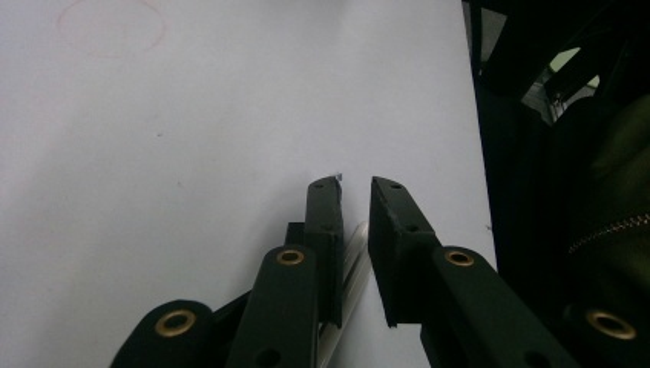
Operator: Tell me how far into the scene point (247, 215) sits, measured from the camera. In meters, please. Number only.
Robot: 0.112
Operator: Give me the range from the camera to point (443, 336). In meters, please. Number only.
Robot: 0.061
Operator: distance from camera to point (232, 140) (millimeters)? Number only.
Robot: 126
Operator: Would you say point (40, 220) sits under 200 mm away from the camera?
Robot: Yes.
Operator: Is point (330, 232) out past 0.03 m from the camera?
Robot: Yes.
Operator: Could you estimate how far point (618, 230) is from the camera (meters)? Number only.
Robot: 0.146
